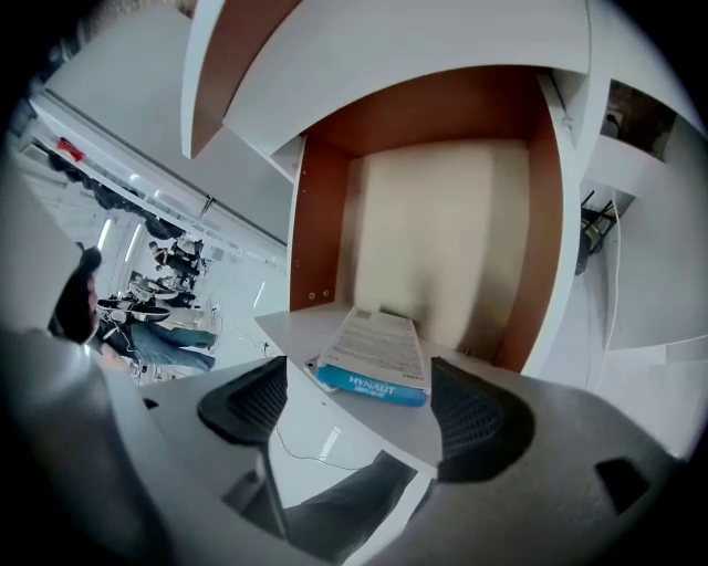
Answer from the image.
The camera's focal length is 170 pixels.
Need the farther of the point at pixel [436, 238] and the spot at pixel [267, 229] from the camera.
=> spot at pixel [267, 229]
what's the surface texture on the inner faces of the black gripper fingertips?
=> They have a ridged, grid-like texture.
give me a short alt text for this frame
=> A wrist-camera view of a gripper reaching toward a blue and white box in an open compartment with reddish-brown sides.
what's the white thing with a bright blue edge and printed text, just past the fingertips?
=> It's a small box or package with HYNAUT printed on its blue side.
